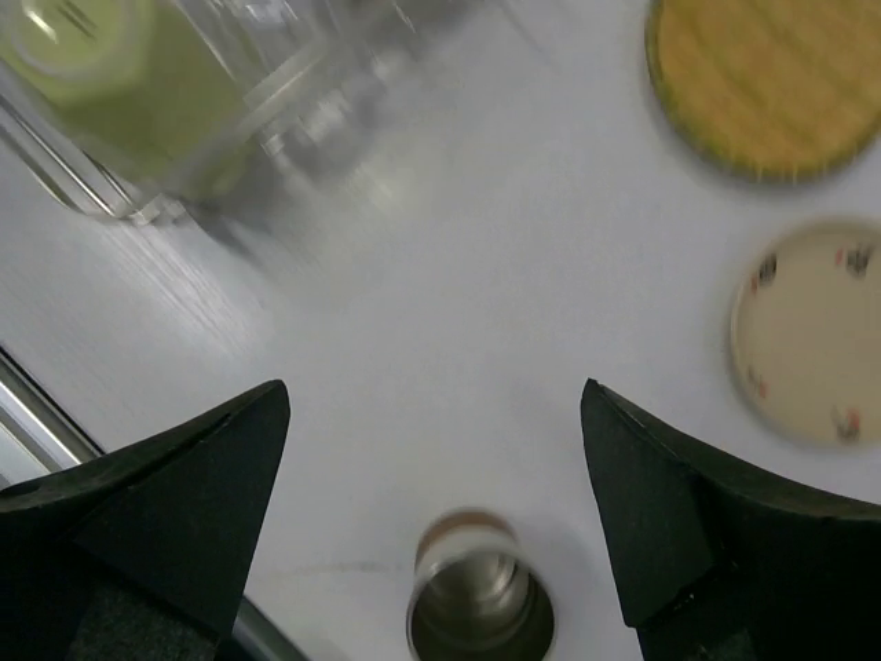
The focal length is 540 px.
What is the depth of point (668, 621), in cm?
9.0
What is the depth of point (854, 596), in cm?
5.3
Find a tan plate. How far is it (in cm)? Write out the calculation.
Position in the image: (814, 331)
Edge pixels: (804, 227), (804, 439)
Size in pixels = 439 - 227 = 212 px
True size: about 14.4 cm
Distance = focal length * true size / size in pixels = 540 * 14.4 / 212 = 36.7 cm
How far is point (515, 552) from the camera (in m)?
0.279
